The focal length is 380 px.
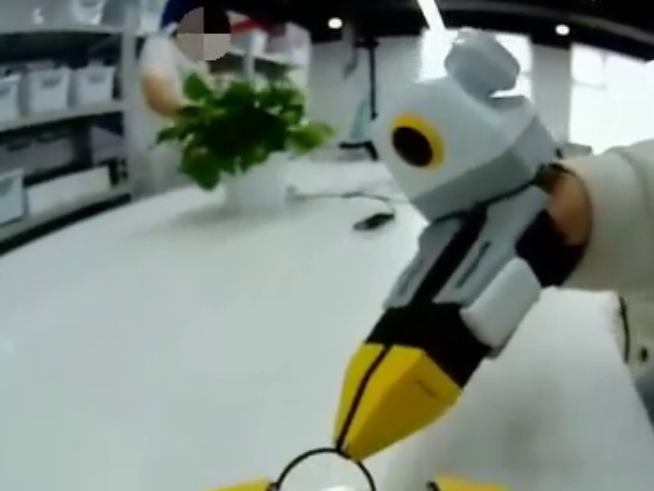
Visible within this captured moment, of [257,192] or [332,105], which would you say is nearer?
[257,192]

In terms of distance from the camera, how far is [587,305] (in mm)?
349

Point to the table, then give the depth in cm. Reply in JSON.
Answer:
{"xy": [34, 405], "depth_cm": 21.8}

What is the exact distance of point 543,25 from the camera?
155.99 inches

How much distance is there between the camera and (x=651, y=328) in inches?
60.85

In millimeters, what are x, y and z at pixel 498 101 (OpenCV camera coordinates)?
(75, -68, 150)

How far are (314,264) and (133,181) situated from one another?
6.786ft

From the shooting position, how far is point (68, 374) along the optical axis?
0.26 metres

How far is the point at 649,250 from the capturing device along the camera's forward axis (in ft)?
0.52

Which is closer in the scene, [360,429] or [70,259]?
[360,429]

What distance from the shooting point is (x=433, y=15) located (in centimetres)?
399.6

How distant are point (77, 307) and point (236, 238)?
0.958 feet

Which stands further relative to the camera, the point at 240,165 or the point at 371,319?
the point at 240,165

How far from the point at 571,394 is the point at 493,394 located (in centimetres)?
6.4

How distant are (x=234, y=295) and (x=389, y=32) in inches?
217.75

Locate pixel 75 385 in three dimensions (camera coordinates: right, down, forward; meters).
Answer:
(-0.211, 0.105, 0.246)

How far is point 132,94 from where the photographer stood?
2.05 meters

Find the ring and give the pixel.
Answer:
(296,490)

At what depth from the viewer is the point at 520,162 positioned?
0.14 meters
